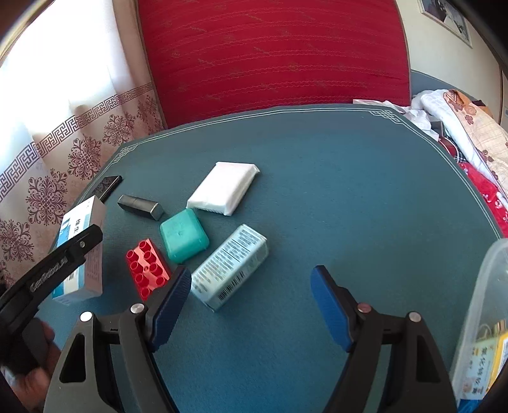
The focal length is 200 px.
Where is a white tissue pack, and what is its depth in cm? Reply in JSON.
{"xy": [223, 187], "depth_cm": 19.1}
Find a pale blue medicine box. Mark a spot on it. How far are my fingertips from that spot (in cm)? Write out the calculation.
Where the fingertips would meet: pixel (251, 270), depth ≈ 12.9 cm
Pale blue medicine box: pixel (230, 265), depth ≈ 12.4 cm
Ahead = object depth - fingertip depth = 12.4 - 12.9 = -0.5 cm
Right of the fingertips ≈ -1.4 cm
Down from the fingertips ≈ -0.5 cm
Distance = √(ahead² + right² + down²) = √((-0.5)² + (-1.4)² + (-0.5)²) = 1.6 cm
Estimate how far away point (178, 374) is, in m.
0.099
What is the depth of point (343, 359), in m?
0.090
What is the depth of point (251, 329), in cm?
11.6
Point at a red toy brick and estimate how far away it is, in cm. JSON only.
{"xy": [145, 270], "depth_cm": 14.1}
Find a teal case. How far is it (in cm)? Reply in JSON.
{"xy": [183, 237], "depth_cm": 16.1}
